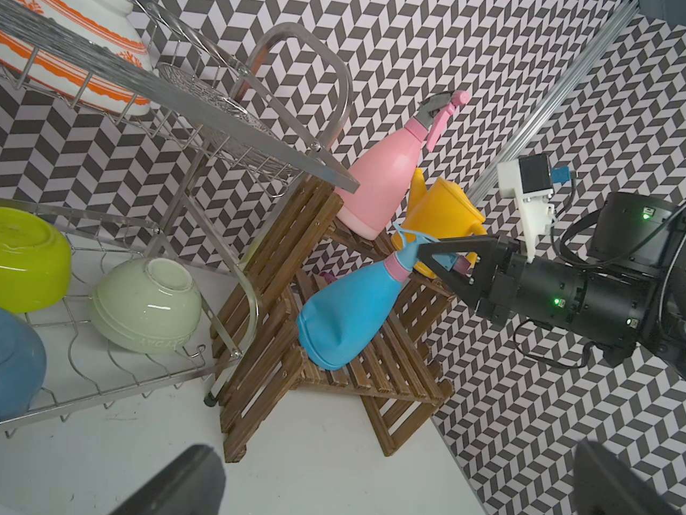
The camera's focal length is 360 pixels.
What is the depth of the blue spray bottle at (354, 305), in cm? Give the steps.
Actual size ≈ 17.8 cm
Opposite edges: (307, 353), (425, 234)
Apparent size = sqrt((425 - 307)^2 + (353 - 234)^2) = 168 px
Distance from the camera = focal length * actual size / apparent size = 360 * 17.8 / 168 = 38.1 cm
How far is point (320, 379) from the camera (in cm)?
40.0
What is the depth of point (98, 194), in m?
0.55
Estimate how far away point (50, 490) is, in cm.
30.9
